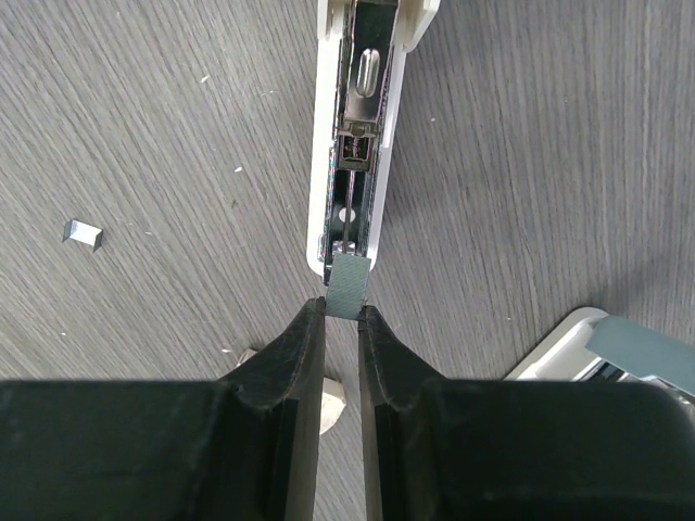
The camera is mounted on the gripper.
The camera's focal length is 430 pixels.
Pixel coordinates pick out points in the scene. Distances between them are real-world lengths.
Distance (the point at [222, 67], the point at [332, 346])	0.134 metres.
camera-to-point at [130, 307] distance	0.199 metres.
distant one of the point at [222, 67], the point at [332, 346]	The point at [332, 346].
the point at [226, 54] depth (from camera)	0.148 metres.
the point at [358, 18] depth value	0.111 metres.
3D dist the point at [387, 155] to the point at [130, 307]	0.141 metres.
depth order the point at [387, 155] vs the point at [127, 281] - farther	The point at [127, 281].
